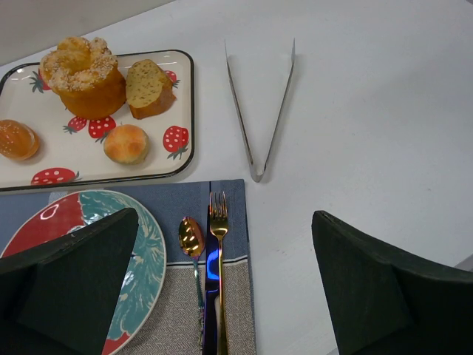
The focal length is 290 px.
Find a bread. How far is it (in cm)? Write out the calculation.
Location: (150, 96)
Edge pixels: (126, 93), (171, 81)
Span in pixels = √((171 − 126)² + (93 − 81)²) = 47 px
Actual span ≈ 7.8 cm
Distance = focal length × actual span ÷ span in pixels = 290 × 7.8 ÷ 47 = 48.1 cm
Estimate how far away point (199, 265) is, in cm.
37.2
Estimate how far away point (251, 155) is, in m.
0.444
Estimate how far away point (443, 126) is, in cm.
44.7
